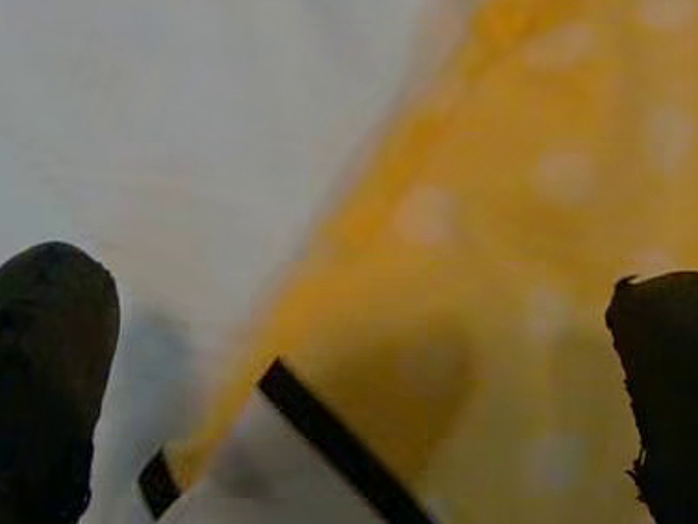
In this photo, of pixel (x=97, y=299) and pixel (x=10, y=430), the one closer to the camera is pixel (x=10, y=430).
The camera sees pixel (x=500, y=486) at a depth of one hundred twenty-two millimetres.
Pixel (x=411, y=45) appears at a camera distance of one hundred fifty-nine millimetres.
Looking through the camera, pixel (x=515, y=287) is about one hundred twenty-eight millimetres away.
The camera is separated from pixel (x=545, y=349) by one hundred twenty-five millimetres.
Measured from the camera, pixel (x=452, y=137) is one hundred forty-three millimetres away.
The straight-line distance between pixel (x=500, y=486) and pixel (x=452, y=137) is sixty-three millimetres.
